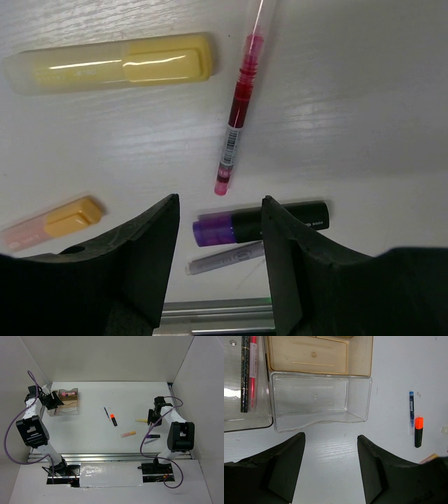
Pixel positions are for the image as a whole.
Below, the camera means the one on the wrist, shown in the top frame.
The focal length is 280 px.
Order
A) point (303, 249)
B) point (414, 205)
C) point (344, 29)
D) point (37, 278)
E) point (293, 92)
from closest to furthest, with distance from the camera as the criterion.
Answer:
point (37, 278) < point (303, 249) < point (344, 29) < point (293, 92) < point (414, 205)

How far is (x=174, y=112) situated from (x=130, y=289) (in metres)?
0.116

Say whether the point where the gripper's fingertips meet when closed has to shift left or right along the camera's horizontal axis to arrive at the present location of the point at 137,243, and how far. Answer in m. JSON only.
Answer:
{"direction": "left", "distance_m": 0.023}

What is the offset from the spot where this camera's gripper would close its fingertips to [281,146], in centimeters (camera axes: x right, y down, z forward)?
(4.0, -3.2, 3.3)

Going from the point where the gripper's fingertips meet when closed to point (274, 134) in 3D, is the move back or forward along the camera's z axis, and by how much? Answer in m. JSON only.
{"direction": "forward", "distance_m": 0.029}

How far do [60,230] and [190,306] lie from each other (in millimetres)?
170

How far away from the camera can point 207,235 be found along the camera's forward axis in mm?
218

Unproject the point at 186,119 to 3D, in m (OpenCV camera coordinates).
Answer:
(-0.027, -0.030, 0.175)

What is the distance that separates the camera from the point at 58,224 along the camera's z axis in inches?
8.67

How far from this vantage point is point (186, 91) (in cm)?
16.4

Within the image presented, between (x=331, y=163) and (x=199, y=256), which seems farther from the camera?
(x=199, y=256)

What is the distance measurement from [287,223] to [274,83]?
90 millimetres

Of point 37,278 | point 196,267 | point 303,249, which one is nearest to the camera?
point 37,278

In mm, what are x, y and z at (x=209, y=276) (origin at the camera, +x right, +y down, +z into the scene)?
(-21, 111, 275)

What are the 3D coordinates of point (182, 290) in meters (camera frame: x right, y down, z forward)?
(-0.051, 0.135, 0.295)

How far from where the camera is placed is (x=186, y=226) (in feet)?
0.766

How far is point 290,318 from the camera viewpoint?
0.078 m

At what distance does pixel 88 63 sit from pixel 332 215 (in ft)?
0.646

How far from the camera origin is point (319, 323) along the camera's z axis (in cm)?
6.1

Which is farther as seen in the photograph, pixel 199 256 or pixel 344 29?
pixel 199 256

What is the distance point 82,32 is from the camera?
0.148 m

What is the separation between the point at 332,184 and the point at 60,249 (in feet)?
0.840

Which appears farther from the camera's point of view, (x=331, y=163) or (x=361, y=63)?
(x=331, y=163)

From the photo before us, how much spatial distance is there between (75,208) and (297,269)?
0.201 m

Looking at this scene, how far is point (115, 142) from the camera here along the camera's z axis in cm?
18.8

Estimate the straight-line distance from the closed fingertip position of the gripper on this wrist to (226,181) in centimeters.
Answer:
4.6

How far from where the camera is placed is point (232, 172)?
19.7 cm
